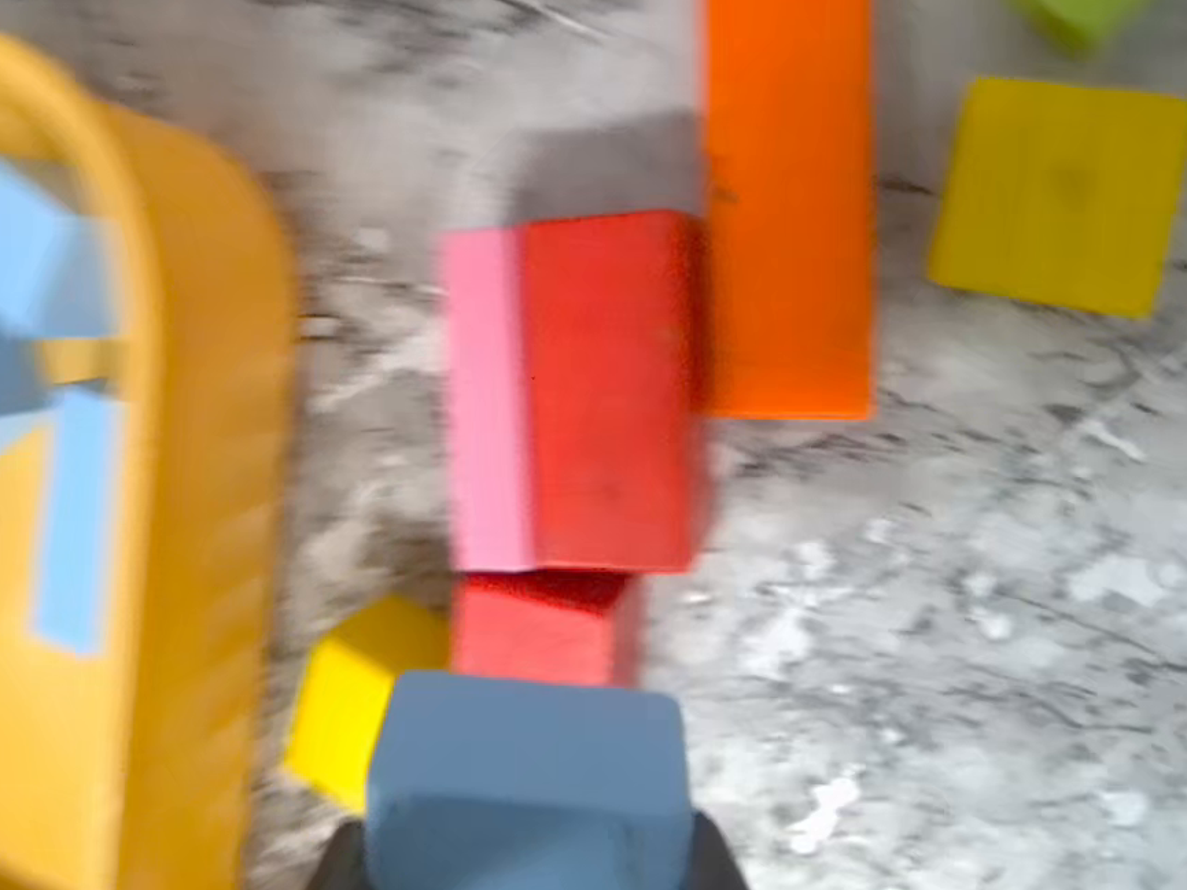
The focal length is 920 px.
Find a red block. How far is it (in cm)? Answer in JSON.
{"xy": [608, 272], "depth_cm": 16.3}
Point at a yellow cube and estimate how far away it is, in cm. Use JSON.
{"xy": [1066, 158], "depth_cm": 13.7}
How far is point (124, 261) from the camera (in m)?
0.155
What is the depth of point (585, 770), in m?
0.085
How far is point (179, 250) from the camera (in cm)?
16.8
